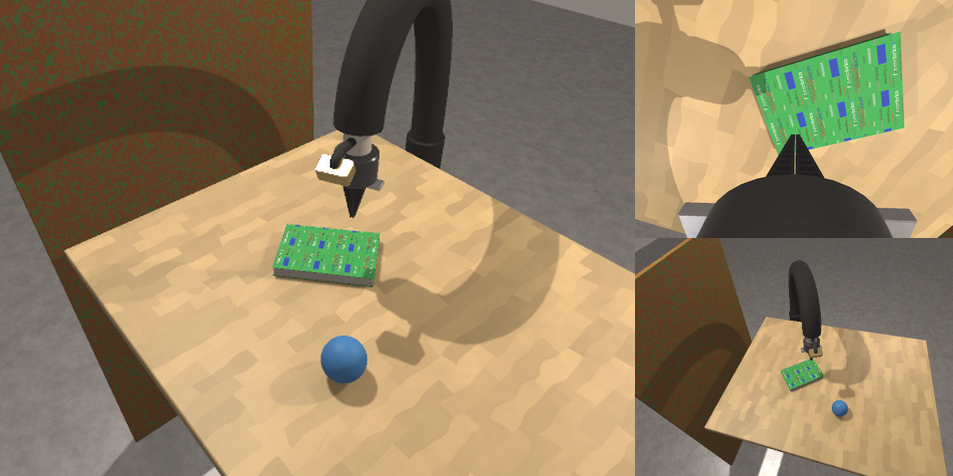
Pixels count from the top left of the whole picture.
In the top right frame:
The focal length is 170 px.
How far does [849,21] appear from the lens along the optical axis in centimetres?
20.6

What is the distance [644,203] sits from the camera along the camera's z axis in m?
0.323

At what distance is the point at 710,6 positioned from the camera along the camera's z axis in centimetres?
19.9

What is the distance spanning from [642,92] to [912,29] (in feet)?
1.181

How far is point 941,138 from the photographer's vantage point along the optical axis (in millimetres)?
267

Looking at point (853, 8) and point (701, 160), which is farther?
point (701, 160)

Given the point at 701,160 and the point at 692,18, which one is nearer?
the point at 692,18

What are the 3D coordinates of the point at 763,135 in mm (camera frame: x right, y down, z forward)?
(-48, 26, 265)

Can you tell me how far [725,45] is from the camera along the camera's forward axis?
0.215m

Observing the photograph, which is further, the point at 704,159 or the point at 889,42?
the point at 704,159

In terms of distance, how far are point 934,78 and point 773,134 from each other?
8.79 inches

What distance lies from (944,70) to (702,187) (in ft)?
1.342

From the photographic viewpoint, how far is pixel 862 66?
0.206 meters

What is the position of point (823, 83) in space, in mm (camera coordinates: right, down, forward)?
(35, -44, 214)

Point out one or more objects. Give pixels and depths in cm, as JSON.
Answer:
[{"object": "book", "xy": [834, 94], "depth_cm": 21.9}]

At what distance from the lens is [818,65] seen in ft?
0.674

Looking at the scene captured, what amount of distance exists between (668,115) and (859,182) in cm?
32.2

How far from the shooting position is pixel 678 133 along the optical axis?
0.264 metres
